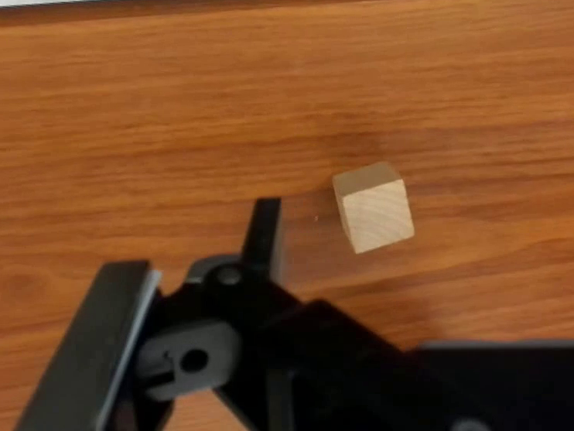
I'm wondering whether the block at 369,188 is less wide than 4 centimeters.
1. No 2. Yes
2.

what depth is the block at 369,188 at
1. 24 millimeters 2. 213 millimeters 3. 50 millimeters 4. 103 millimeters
2.

